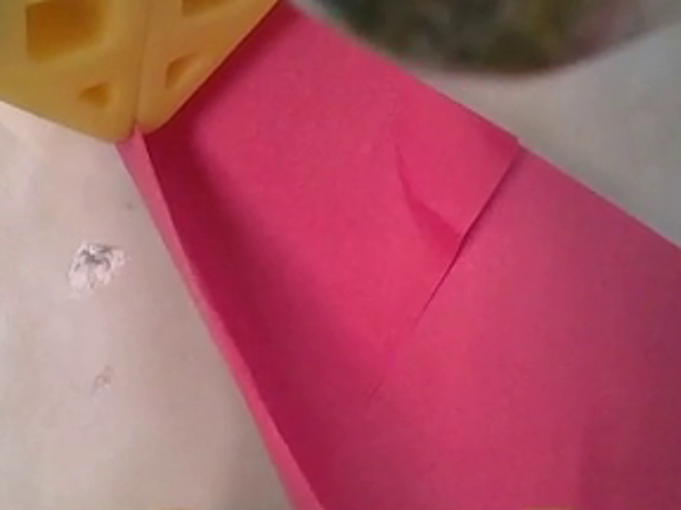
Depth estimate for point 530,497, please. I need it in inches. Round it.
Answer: 5 in
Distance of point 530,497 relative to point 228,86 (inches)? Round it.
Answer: 3 in
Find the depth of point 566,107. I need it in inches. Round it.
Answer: 6 in
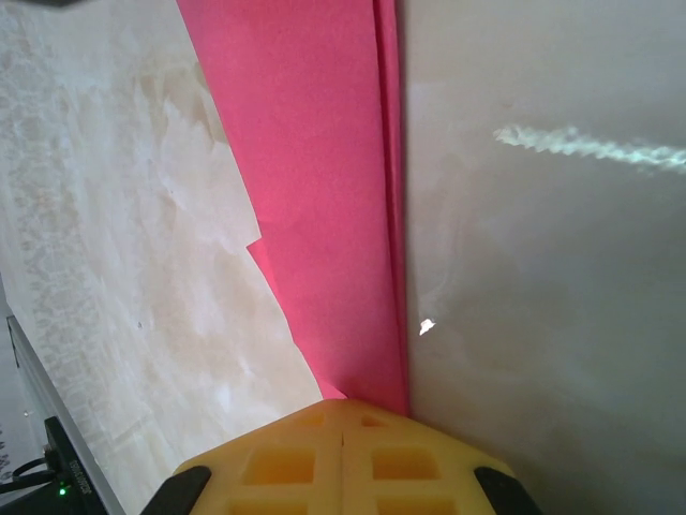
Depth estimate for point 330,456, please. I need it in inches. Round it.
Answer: 3 in
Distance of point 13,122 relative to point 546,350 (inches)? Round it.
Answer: 14 in
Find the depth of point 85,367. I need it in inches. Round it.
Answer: 11 in
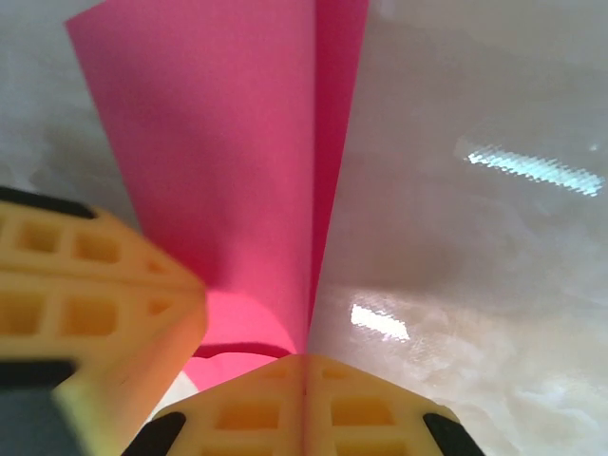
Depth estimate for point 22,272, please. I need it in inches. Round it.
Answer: 3 in
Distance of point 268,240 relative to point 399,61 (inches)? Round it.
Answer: 2 in
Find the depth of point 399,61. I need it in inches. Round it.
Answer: 3 in
